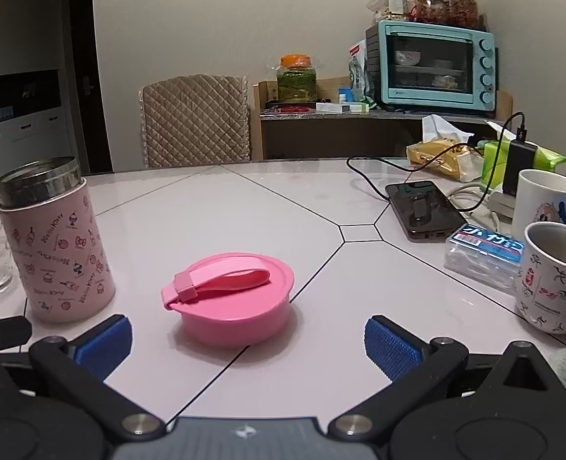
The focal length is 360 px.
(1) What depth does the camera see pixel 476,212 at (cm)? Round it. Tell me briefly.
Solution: The depth of pixel 476,212 is 45 centimeters.
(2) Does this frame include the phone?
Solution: Yes.
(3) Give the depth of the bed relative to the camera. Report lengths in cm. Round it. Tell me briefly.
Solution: This photo doesn't show any bed.
